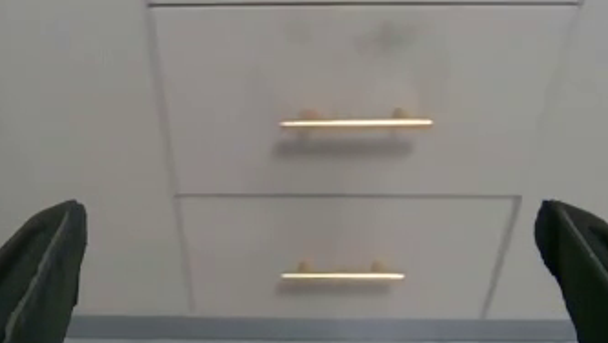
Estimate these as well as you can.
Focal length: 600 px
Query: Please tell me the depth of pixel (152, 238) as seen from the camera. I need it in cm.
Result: ~76.5 cm.
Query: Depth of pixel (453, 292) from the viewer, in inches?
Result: ~33.4 in.
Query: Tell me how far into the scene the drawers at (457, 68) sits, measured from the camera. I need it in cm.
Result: ~63.3 cm.
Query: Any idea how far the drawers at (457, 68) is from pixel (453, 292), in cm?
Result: ~35.7 cm.
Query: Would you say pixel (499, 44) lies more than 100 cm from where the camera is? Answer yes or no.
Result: No.
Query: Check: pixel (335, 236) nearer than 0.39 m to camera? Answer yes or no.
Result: No.
